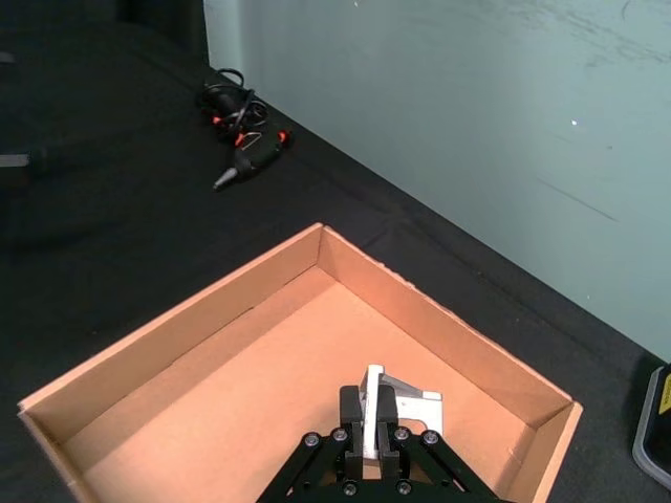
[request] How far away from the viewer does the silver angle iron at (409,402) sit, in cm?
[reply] About 15.6 cm.
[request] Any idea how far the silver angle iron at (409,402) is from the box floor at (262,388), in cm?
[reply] Roughly 11.8 cm in a straight line.
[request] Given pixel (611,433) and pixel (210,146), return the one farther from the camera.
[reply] Pixel (210,146) is the farther one.
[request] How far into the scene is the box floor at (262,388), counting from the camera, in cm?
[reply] I'd say 24.7 cm.
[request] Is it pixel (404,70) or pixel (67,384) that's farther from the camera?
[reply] I think pixel (404,70).
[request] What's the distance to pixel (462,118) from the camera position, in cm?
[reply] I'd estimate 63.6 cm.
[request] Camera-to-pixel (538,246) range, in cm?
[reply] The camera is 63.8 cm from pixel (538,246).
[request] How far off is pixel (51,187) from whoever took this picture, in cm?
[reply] Roughly 34.8 cm.
